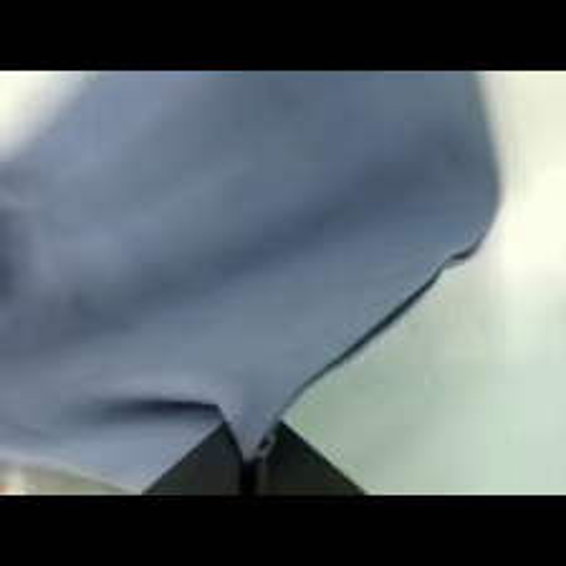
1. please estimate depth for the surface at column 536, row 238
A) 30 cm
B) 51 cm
A
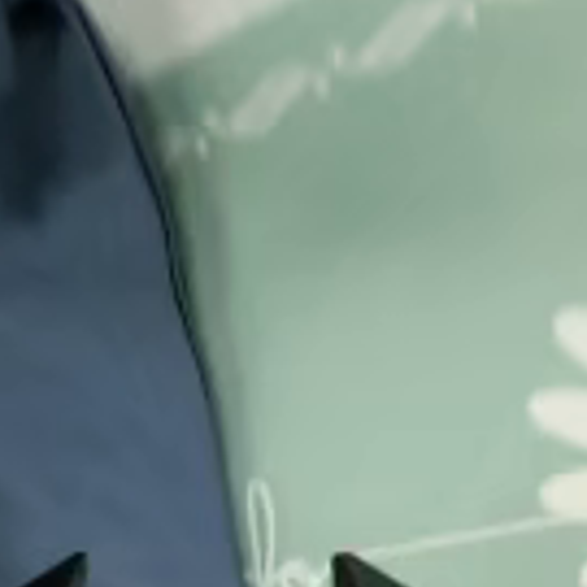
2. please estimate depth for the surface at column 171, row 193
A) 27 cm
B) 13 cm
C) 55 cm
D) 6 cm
A
